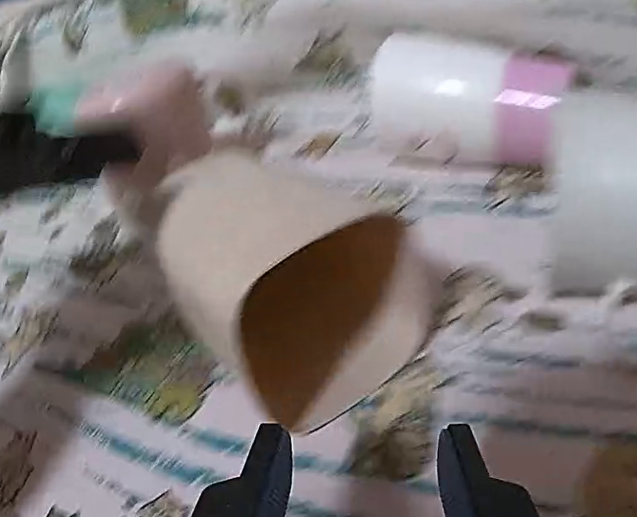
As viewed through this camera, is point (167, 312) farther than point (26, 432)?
Yes

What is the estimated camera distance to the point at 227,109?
430 millimetres

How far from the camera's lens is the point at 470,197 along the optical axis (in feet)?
0.919

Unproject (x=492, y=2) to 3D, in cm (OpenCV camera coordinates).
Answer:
(10.5, -16.4, 29.4)

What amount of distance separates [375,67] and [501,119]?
0.075 m

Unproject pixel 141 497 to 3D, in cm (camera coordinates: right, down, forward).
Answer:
(-6.5, 8.3, 16.8)

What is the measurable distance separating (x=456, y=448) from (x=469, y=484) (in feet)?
0.045

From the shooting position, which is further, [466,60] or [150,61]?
[150,61]

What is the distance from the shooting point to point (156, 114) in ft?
0.949

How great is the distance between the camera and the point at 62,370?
0.773 feet

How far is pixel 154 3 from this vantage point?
392mm

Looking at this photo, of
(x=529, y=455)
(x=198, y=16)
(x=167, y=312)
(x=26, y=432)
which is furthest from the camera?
(x=198, y=16)

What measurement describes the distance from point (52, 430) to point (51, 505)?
0.132 ft

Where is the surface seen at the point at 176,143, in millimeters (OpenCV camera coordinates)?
(-85, -68, 303)

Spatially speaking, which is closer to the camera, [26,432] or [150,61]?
[26,432]

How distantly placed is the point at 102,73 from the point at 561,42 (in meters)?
0.395

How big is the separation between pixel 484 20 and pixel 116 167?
240mm

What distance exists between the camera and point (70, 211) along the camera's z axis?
15.68 inches

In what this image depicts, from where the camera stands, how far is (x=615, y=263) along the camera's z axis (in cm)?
16.3

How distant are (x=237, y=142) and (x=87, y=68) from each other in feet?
0.639

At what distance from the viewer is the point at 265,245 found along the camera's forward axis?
15.0 cm

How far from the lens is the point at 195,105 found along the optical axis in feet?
1.015

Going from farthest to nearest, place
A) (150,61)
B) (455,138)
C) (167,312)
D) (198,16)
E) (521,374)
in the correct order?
(150,61), (198,16), (455,138), (167,312), (521,374)
